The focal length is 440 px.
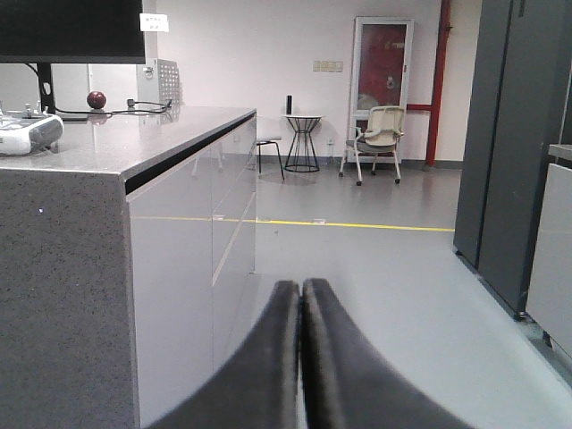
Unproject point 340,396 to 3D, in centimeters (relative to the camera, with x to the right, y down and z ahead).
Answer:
(1.0, 3.0, 6.7)

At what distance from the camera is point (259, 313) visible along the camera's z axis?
215.0cm

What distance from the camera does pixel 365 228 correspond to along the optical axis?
352.0cm

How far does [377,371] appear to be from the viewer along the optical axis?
75 mm

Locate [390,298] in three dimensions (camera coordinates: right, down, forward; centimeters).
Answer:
(61.2, 54.8, 235.5)

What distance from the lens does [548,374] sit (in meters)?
1.754

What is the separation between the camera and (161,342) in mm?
832

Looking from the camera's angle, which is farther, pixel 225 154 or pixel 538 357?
pixel 538 357

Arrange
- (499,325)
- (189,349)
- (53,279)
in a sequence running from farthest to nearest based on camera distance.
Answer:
(499,325)
(189,349)
(53,279)

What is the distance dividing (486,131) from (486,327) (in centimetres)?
110.7

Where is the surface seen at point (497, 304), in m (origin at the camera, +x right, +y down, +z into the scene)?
(1.153, 0.567, 2.309)

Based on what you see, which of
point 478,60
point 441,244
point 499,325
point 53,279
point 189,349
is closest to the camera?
point 53,279

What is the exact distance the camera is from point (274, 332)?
0.285 ft

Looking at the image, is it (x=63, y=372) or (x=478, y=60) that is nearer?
(x=63, y=372)

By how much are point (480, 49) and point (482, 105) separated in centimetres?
34.4

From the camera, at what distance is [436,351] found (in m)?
1.881

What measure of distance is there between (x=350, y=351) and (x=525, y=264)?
92.02 inches

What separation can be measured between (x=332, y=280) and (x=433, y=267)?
2.304ft

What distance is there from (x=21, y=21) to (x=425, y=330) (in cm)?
196.1

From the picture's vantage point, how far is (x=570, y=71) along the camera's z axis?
1.889m

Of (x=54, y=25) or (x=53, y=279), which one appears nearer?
(x=53, y=279)

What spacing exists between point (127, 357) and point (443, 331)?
1.723 meters

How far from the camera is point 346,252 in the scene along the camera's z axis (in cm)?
299.2
